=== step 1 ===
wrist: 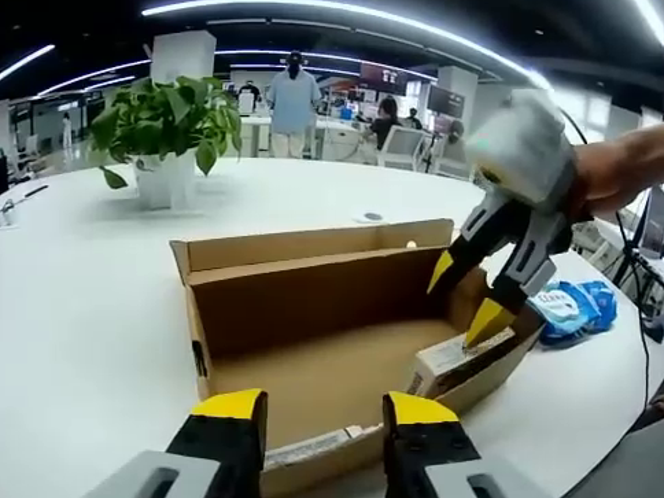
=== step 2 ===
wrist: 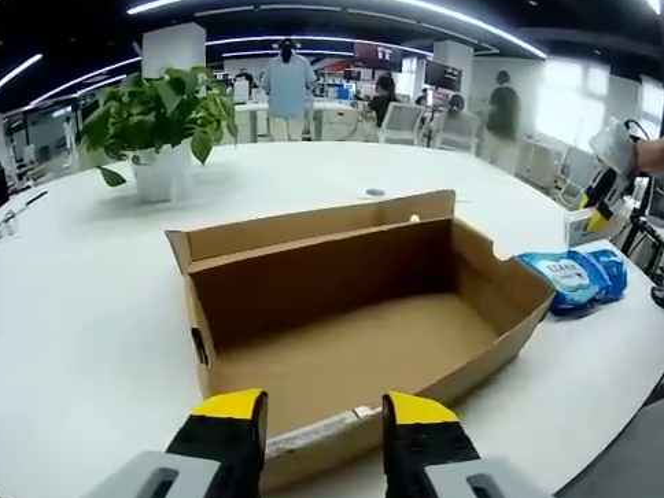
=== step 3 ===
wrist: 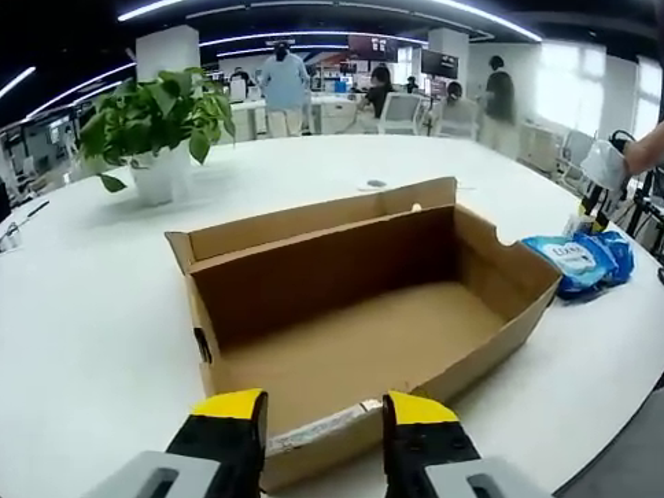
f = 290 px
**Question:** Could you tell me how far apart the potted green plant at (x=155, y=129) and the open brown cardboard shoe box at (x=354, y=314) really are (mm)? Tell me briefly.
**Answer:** It's about 475 mm.

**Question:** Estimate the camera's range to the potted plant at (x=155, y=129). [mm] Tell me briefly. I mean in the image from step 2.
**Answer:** Roughly 430 mm from the viewpoint.

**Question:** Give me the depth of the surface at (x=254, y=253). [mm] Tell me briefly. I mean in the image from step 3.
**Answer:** 230 mm or so.

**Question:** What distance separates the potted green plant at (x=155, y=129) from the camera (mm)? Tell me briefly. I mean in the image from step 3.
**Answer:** Roughly 430 mm.

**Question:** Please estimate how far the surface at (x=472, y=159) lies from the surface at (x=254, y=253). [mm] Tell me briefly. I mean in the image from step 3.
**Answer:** Close to 882 mm.

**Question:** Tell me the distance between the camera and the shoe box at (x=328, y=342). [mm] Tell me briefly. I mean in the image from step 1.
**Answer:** About 292 mm from the camera.

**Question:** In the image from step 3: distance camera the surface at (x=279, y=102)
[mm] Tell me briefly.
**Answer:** Somewhere near 2468 mm.

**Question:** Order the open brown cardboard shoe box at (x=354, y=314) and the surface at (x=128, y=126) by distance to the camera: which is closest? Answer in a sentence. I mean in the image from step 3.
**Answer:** The open brown cardboard shoe box at (x=354, y=314) is nearer the lens.

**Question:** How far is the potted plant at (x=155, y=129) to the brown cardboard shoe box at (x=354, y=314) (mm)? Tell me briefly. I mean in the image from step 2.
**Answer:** 474 mm or so.

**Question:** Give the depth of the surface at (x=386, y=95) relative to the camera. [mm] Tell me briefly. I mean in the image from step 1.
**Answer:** About 2878 mm from the camera.

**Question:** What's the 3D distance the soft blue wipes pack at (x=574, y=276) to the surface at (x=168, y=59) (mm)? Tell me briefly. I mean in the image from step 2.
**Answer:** I'd say 5954 mm.

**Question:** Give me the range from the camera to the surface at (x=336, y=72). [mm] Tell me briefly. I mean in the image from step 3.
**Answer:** The surface at (x=336, y=72) sits about 5167 mm away.

